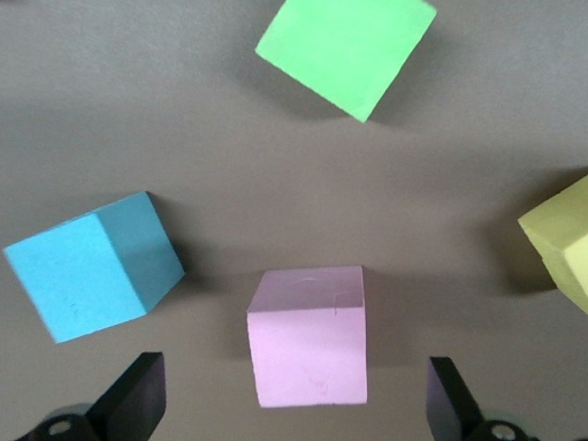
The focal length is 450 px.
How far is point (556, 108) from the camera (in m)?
0.264
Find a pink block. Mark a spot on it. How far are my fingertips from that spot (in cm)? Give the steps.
Where the fingertips would meet: at (296, 378), depth ≈ 16.4 cm
Pink block: at (307, 336), depth ≈ 23.9 cm
Ahead = object depth - fingertip depth = 23.9 - 16.4 = 7.5 cm
Right of the fingertips ≈ 0.1 cm
Down from the fingertips ≈ 0.6 cm
Total distance = √(ahead² + right² + down²) = √(7.5² + 0.1² + 0.6²) = 7.5 cm
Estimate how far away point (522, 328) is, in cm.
30.1
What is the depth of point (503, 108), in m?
0.265
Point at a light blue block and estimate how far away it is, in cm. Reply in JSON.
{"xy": [93, 264], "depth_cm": 23.4}
